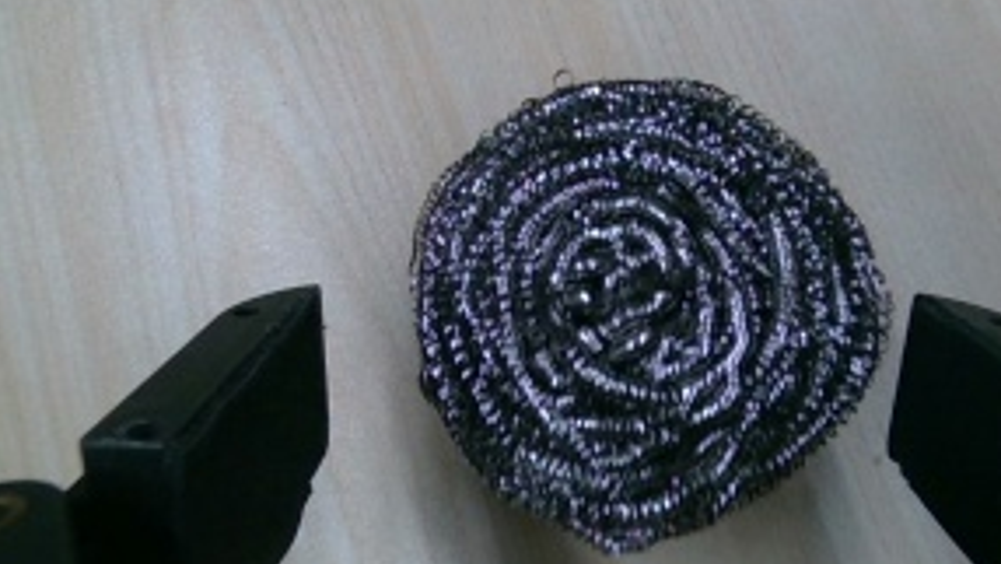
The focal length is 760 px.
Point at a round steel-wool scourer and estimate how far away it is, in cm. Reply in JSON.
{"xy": [652, 289], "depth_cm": 8.7}
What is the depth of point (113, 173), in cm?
13.5
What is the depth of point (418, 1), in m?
0.14
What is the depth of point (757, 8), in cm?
13.3
